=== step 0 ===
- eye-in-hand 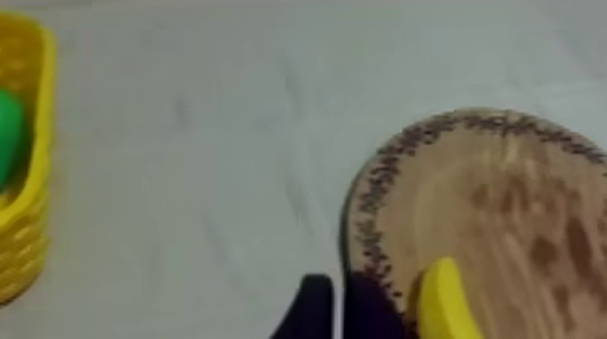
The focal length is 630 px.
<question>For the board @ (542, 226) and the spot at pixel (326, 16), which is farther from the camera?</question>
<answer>spot at pixel (326, 16)</answer>
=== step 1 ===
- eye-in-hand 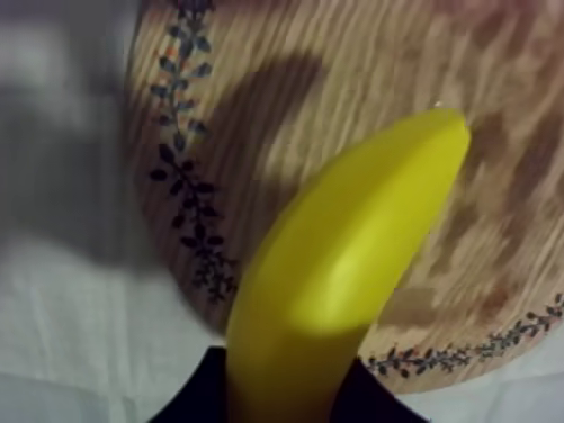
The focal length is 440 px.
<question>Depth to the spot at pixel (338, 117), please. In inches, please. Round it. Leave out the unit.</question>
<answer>8</answer>
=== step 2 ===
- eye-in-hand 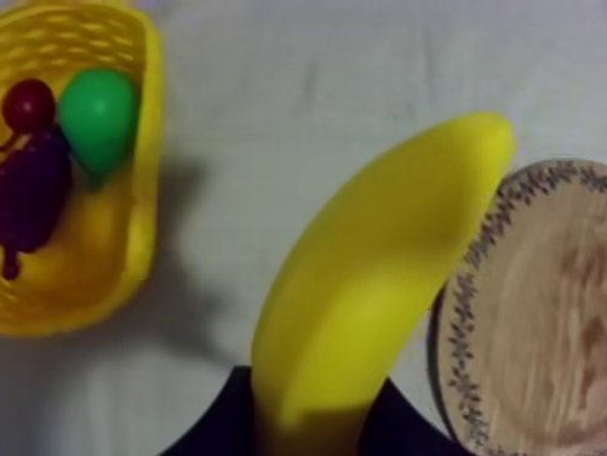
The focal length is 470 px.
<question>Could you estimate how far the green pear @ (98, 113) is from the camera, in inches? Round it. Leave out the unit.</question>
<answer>12</answer>
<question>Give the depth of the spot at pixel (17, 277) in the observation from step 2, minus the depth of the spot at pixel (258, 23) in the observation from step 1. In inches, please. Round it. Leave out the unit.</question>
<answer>5</answer>
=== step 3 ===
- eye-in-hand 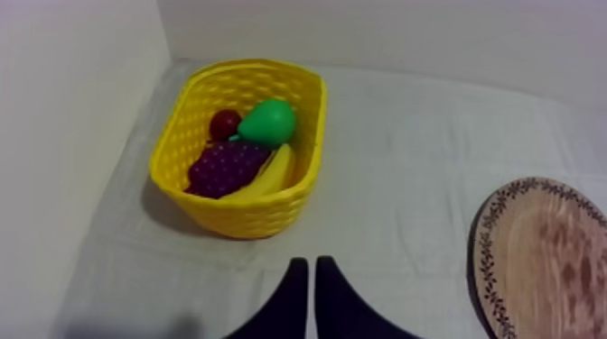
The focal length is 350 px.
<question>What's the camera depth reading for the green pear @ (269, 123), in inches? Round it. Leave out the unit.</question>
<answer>18</answer>
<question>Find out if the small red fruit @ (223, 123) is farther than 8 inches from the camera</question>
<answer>Yes</answer>
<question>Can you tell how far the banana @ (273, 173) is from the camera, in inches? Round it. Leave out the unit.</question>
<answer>17</answer>
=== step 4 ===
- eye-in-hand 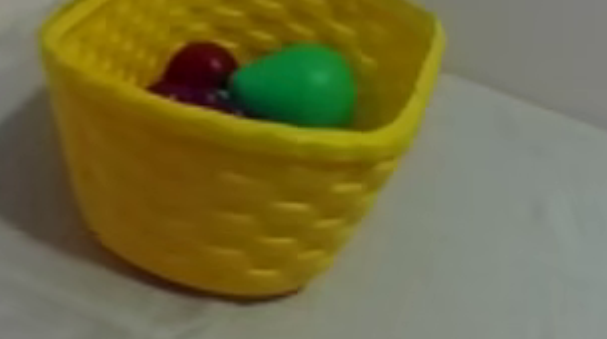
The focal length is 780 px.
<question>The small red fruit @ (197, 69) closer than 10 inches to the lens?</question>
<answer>No</answer>
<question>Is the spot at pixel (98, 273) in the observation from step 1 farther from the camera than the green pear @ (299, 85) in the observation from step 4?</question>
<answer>No</answer>
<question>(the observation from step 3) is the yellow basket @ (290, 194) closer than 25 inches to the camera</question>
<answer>Yes</answer>
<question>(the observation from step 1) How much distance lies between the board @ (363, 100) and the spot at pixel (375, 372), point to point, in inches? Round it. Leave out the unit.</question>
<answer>6</answer>
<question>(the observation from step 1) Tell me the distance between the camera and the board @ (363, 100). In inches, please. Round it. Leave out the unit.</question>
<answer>8</answer>
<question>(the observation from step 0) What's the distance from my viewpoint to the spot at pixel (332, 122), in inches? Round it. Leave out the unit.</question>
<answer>23</answer>
